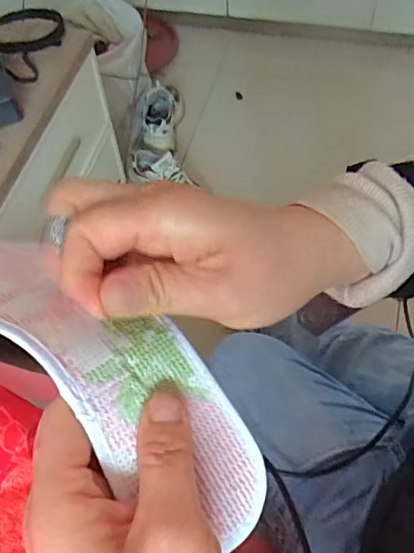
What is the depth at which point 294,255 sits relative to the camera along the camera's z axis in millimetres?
238

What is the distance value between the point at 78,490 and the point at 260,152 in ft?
5.17

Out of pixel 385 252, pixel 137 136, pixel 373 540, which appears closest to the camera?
pixel 385 252

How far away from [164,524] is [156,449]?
30 mm

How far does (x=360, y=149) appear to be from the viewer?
6.040 ft

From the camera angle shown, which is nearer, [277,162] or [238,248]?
[238,248]

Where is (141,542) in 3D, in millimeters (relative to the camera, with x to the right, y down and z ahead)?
(-22, 91, 184)

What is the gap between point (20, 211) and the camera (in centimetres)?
109.0

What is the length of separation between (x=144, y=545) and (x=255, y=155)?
5.202ft

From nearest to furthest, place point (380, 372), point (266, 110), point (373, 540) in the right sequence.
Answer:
point (373, 540) → point (380, 372) → point (266, 110)

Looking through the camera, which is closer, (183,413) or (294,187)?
(183,413)

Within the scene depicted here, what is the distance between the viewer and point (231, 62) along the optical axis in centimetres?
159.9

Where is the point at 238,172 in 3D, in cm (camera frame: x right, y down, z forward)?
(9.5, -31.9, 168.6)

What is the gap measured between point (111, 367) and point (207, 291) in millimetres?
53

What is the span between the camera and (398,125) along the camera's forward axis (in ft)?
5.92

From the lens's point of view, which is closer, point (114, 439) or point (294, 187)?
point (114, 439)

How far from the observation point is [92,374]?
22.9 centimetres

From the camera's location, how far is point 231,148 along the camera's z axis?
164.2cm

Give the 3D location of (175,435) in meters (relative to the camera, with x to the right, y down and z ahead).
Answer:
(-0.012, 0.063, 0.215)

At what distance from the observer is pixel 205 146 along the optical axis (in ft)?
5.30

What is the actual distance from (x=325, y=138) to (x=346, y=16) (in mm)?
536

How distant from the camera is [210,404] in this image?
0.24 m

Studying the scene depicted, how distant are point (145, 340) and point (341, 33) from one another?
1.51m
